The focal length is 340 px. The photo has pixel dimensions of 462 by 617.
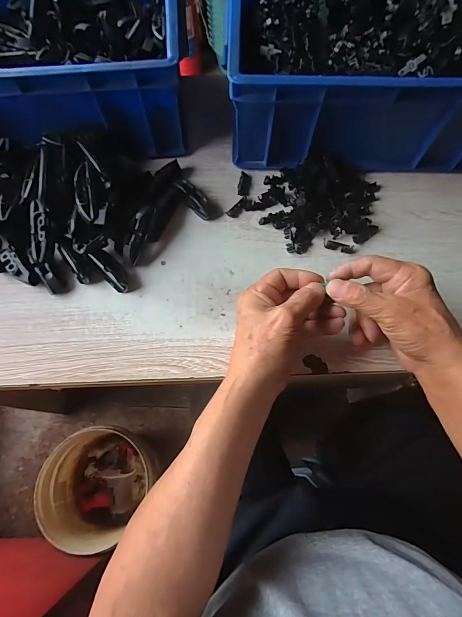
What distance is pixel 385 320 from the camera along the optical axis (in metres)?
0.299

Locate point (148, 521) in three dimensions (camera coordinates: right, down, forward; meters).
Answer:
(-0.071, 0.183, 0.290)

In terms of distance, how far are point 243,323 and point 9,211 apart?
0.985 feet

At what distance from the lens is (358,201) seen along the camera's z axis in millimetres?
427

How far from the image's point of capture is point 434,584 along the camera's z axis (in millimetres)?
285

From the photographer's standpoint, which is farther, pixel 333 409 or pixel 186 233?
pixel 333 409

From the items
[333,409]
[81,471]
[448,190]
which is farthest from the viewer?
[333,409]

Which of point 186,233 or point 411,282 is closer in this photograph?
point 411,282

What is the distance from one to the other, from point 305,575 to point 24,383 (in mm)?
337

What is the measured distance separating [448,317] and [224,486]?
0.803ft

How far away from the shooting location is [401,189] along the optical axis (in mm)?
439

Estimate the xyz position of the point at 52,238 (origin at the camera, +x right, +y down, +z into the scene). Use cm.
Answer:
(-20.4, -8.0, 38.4)

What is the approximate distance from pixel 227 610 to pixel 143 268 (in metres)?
0.373

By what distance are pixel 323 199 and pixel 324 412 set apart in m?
0.822

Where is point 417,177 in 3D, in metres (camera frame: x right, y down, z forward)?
(0.249, -0.174, 0.446)

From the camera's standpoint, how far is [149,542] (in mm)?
280

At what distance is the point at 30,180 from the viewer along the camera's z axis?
1.239 ft

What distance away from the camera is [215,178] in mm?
449

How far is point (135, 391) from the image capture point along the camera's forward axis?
3.538ft

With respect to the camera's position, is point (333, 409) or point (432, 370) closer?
point (432, 370)

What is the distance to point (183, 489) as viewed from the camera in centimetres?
28.6

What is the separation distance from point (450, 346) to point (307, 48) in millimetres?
348

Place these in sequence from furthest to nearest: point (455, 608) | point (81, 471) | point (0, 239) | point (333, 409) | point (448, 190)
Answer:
point (333, 409), point (81, 471), point (448, 190), point (0, 239), point (455, 608)
